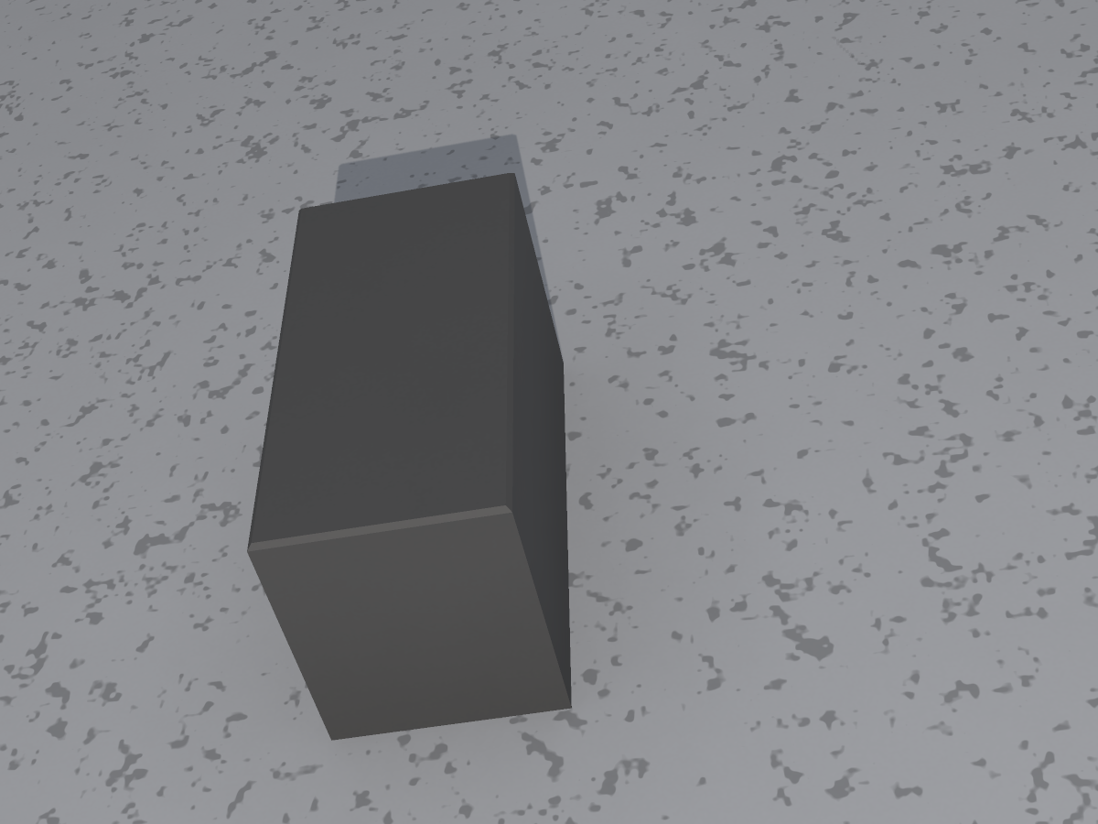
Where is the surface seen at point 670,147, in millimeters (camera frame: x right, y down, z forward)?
(26, -57, 399)

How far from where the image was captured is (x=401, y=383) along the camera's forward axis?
0.287m

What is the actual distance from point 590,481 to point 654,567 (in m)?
0.025

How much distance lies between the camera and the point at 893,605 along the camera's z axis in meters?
0.295

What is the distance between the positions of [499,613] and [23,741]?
3.57 inches

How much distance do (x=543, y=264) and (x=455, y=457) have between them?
113 millimetres

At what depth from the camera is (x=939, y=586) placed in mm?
296

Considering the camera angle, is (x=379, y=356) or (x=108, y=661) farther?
(x=108, y=661)

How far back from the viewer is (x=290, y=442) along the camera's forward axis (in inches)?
11.08

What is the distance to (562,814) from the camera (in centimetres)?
27.8

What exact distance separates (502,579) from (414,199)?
0.267ft

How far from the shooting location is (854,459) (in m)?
0.320

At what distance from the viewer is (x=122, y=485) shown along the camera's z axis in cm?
35.4

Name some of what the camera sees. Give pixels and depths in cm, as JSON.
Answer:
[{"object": "box", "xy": [418, 464], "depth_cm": 27.2}]

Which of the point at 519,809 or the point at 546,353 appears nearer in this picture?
the point at 519,809

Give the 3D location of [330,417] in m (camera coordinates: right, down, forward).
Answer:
(-0.033, 0.001, 0.284)

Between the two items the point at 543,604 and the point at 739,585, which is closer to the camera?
the point at 543,604

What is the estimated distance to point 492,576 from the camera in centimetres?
27.1
